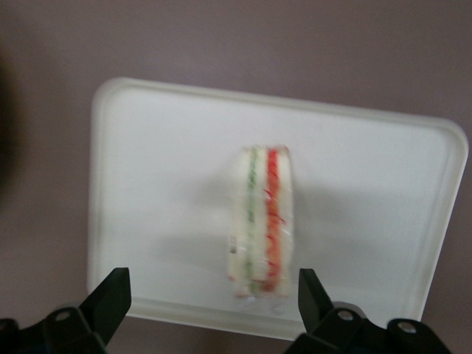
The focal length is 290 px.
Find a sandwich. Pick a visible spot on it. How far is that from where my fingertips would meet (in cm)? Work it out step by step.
Where the fingertips would meet: at (216, 272), depth ≈ 16.3 cm
Sandwich: at (262, 222), depth ≈ 28.6 cm
Forward = object depth − fingertip depth = 28.6 − 16.3 = 12.3 cm
Right of the fingertips ≈ 3.6 cm
Down from the fingertips ≈ -1.1 cm
Distance = √(forward² + right² + down²) = √(12.3² + 3.6² + (-1.1)²) = 12.9 cm
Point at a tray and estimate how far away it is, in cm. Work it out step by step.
Pixel: (163, 185)
Opposite edges: (89, 193), (442, 240)
Size in the image = √((442 − 89)² + (240 − 193)²) = 356 px
Physical size ≈ 39.1 cm
Depth = focal length × physical size ÷ size in the image = 290 × 39.1 ÷ 356 = 31.9 cm
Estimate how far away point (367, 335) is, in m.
0.10
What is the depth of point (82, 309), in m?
0.11
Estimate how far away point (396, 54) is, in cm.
27.7
